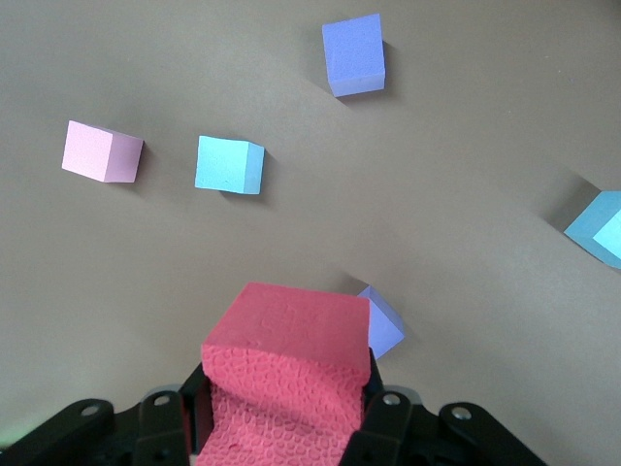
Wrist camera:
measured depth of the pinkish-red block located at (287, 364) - 0.128 m.
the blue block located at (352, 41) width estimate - 0.058 m.
